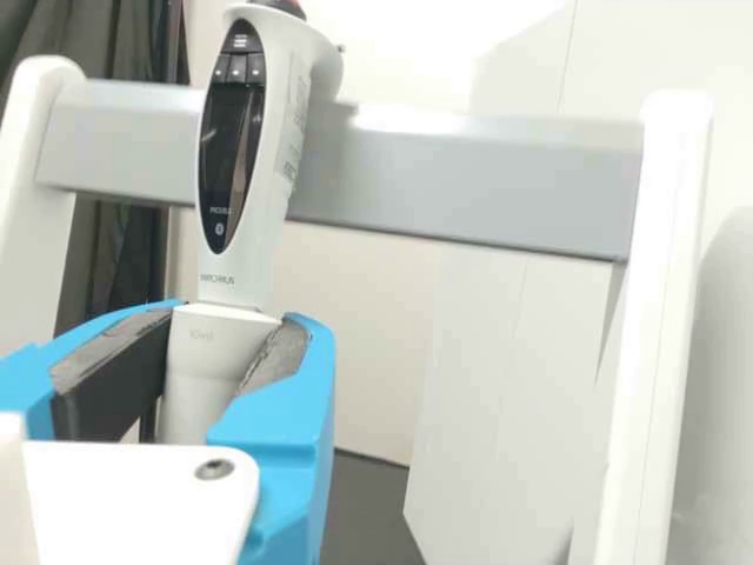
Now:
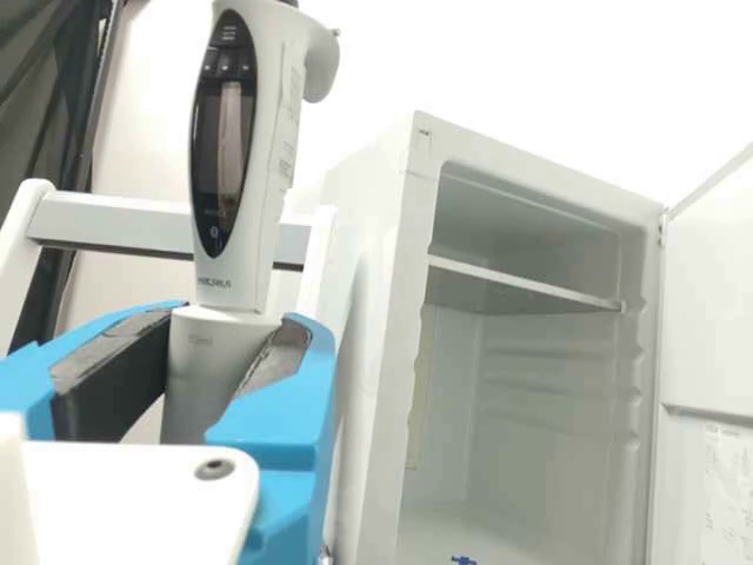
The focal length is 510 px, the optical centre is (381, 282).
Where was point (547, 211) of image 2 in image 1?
out of view
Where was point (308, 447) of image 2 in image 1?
on the gripper
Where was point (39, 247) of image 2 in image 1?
[70, 197]
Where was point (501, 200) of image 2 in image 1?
out of view
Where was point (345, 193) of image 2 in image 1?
[652, 47]
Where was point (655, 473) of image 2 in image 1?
out of view
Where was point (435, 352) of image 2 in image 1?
hidden
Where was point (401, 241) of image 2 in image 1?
out of view
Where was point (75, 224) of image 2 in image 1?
[119, 154]
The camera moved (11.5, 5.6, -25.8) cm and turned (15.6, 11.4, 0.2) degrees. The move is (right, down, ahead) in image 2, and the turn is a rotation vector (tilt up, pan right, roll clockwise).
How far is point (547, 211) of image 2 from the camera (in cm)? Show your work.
Same point in image 1: out of view, so can't triangulate
Estimated depth: about 54.7 cm
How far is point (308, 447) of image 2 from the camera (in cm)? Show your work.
Same point in image 1: it moves with the camera, so can't triangulate
Estimated depth: about 7.5 cm
